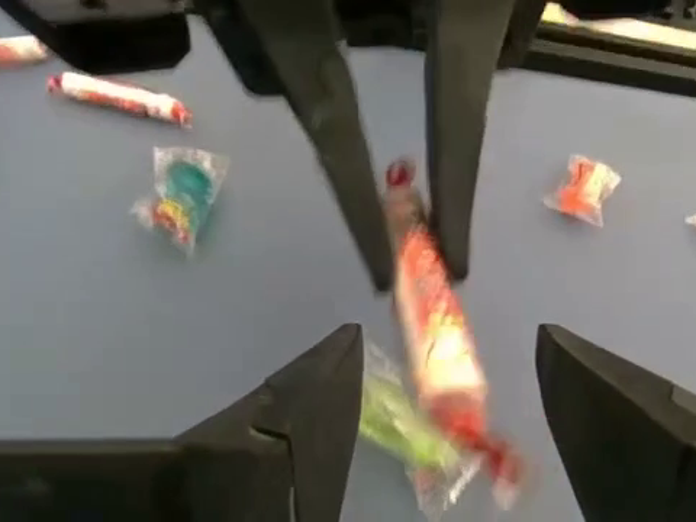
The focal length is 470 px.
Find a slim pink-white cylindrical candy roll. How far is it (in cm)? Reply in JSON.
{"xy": [141, 102], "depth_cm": 26.0}
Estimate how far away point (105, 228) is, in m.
0.208
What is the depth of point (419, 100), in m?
0.329
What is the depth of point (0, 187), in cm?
21.2
